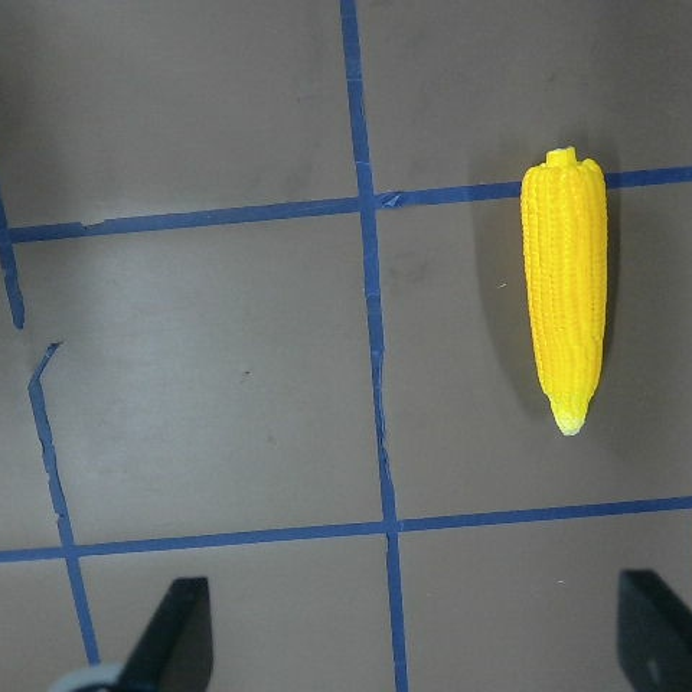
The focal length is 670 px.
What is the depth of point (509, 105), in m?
0.425
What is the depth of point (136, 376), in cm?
47.3
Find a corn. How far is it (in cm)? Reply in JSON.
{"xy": [564, 205], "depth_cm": 39.6}
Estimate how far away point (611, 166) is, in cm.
43.5
